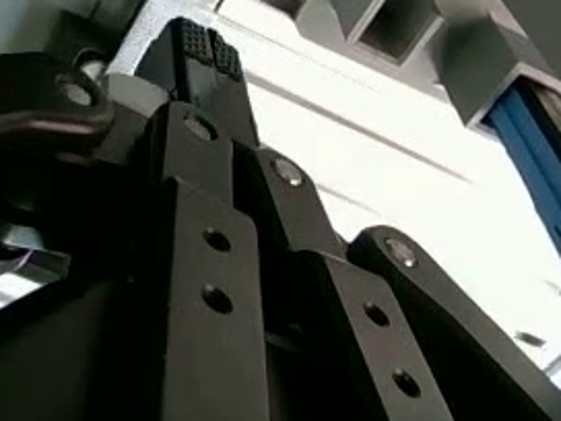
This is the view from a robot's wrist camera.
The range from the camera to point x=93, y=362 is 80mm.
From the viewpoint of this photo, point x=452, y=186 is 452mm away.
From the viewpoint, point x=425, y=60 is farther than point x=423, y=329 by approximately 278mm.
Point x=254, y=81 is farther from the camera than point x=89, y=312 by 314mm.
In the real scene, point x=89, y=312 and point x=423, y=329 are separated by 51mm, point to point.
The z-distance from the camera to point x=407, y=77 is 400mm.
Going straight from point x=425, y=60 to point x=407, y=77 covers 12mm.
